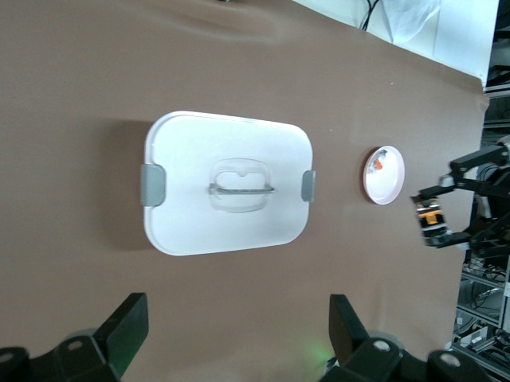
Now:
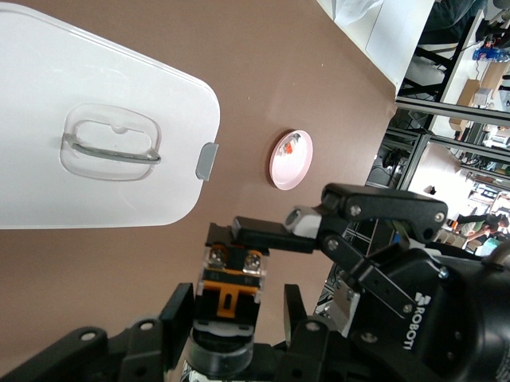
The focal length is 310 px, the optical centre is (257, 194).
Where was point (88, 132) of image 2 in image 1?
[223, 179]
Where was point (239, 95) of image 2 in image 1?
[322, 129]
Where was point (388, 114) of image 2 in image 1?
[480, 107]
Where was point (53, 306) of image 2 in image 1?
[211, 326]
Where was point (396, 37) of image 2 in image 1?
[465, 33]
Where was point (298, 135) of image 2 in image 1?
[385, 151]
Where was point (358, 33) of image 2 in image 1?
[421, 45]
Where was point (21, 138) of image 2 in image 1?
[188, 191]
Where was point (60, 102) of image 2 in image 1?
[206, 163]
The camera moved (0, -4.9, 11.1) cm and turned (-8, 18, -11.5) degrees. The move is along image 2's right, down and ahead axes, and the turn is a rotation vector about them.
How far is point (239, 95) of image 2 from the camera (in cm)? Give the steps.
Match in image 1: (322, 129)
Lens distortion: small
Without the rotation = (322, 129) rotated by (8, -18, 11.5) degrees = (241, 89)
Disparity in y = 89 - 95 = -6 px, too small to triangulate
Depth: about 70.3 cm
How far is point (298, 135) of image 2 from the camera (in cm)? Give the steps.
Match in image 1: (385, 151)
Lens distortion: small
Without the rotation = (385, 151) rotated by (8, -18, 11.5) degrees = (293, 127)
Disparity in y = 127 - 135 = -8 px, too small to triangulate
Depth: about 88.6 cm
